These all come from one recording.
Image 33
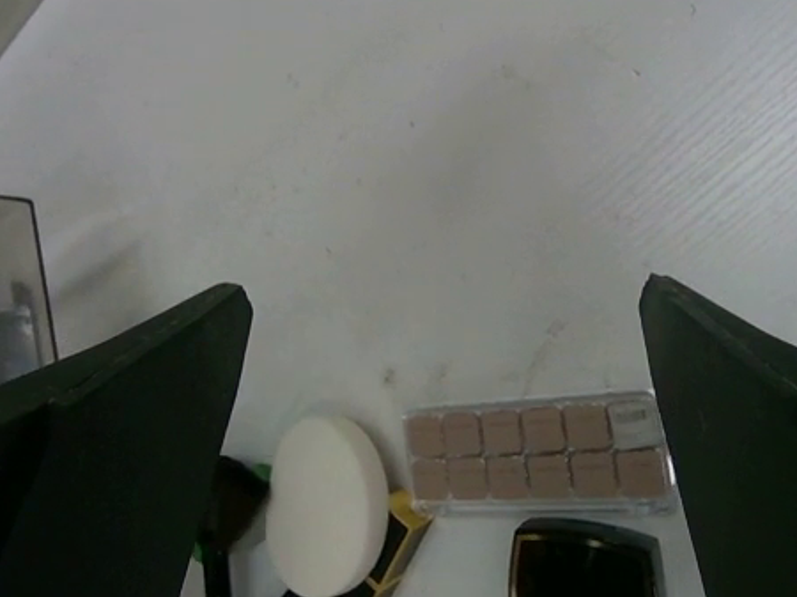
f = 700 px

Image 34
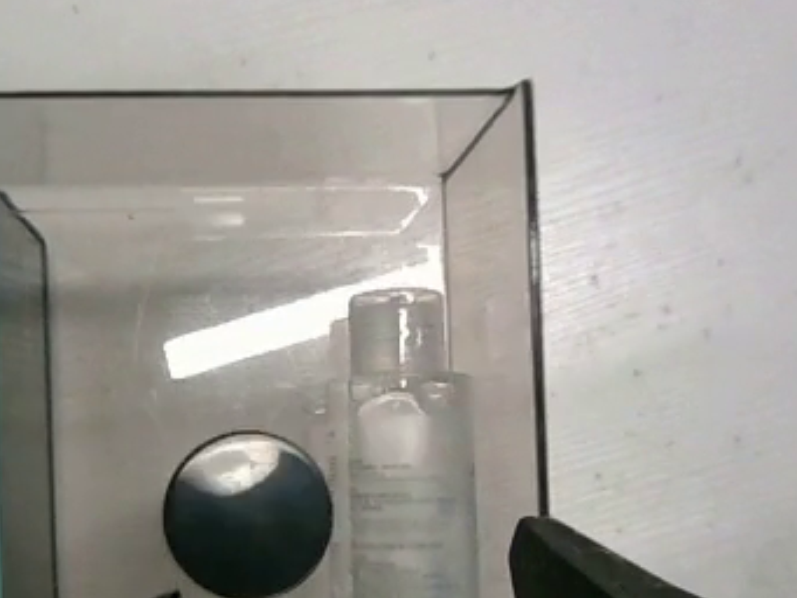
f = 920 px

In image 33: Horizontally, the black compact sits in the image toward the right.
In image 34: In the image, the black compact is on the left.
